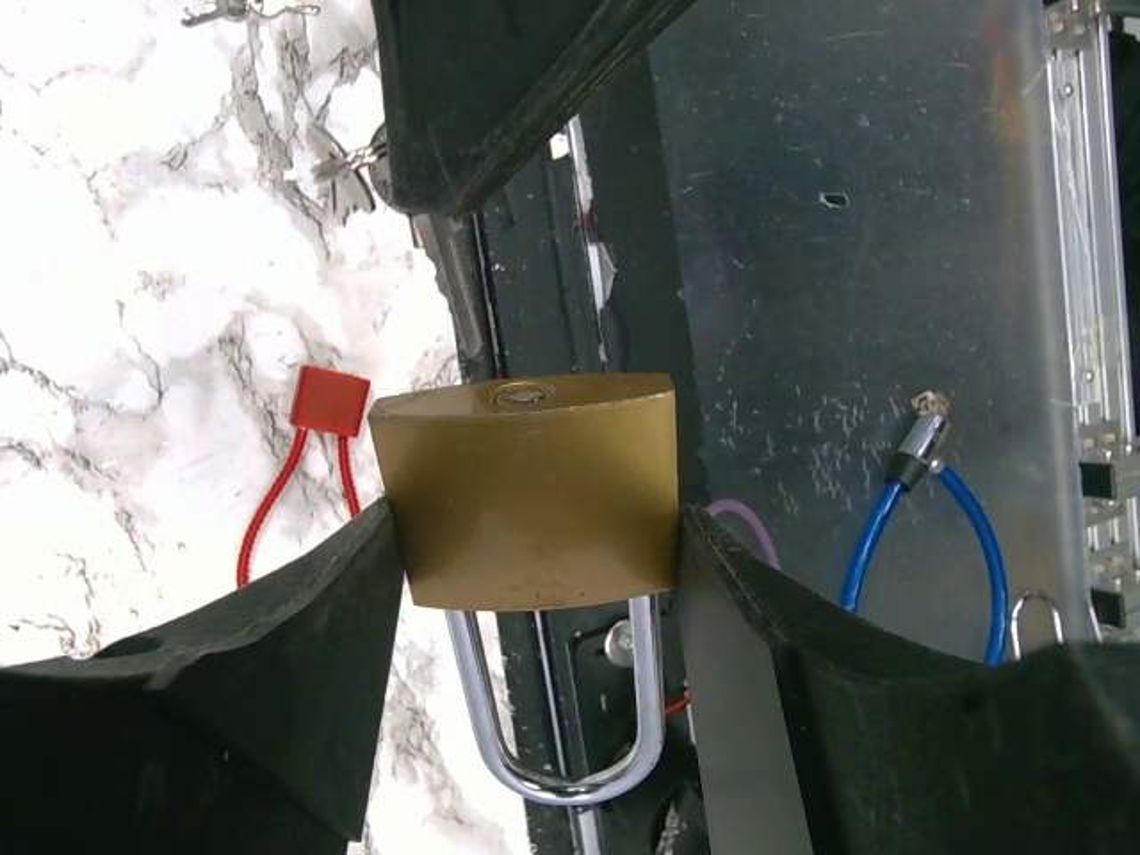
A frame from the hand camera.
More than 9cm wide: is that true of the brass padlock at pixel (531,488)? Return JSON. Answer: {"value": false}
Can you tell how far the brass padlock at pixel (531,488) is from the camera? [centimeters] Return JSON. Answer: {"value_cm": 12.8}
